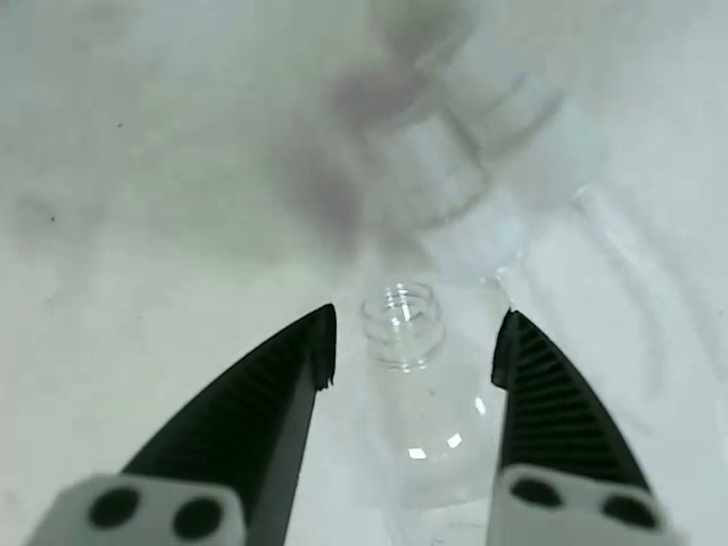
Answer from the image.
(1) Which lies at a shorter distance from the camera: the topless bottle @ (438, 437) or the spot at pixel (155, 515)? Answer in JSON.
Solution: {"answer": "spot at pixel (155, 515)"}
(2) Compared with the spot at pixel (270, 263), is the spot at pixel (321, 33) farther from the camera? Answer in JSON.
Solution: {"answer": false}
(3) Tell which is farther away: the spot at pixel (408, 250) or the spot at pixel (10, 465). Answer in JSON.
Solution: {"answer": "spot at pixel (10, 465)"}
(4) Which is nearer to the camera, would you say: the spot at pixel (121, 276) or the spot at pixel (306, 341)? Answer in JSON.
Solution: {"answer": "spot at pixel (306, 341)"}
(5) distance from the spot at pixel (306, 341) to the topless bottle @ (438, 437) (millimetres)? Answer in JSON.
Solution: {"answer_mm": 70}
(6) So how far is the spot at pixel (270, 263) from the spot at pixel (321, 33) (millimetres)? Answer in JSON.
Solution: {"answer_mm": 59}
